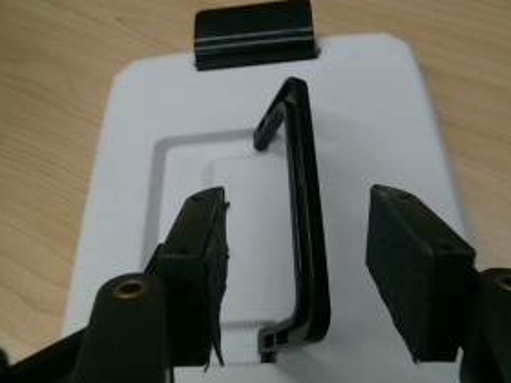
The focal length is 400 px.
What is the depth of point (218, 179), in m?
0.191
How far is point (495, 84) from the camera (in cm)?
22.6
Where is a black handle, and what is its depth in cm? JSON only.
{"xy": [300, 225], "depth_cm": 13.4}
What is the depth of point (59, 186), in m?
0.230
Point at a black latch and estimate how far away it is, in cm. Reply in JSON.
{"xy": [254, 31], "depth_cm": 21.4}
